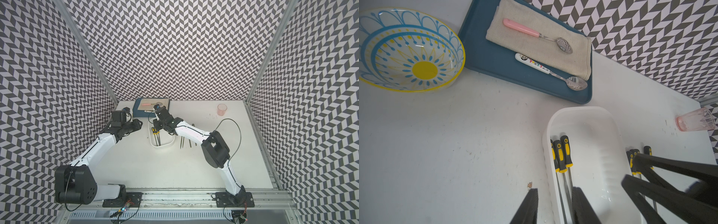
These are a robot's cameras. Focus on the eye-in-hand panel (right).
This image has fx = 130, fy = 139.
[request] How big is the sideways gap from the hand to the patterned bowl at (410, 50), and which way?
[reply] 240 millimeters to the left
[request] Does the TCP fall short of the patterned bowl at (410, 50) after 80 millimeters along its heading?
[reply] yes
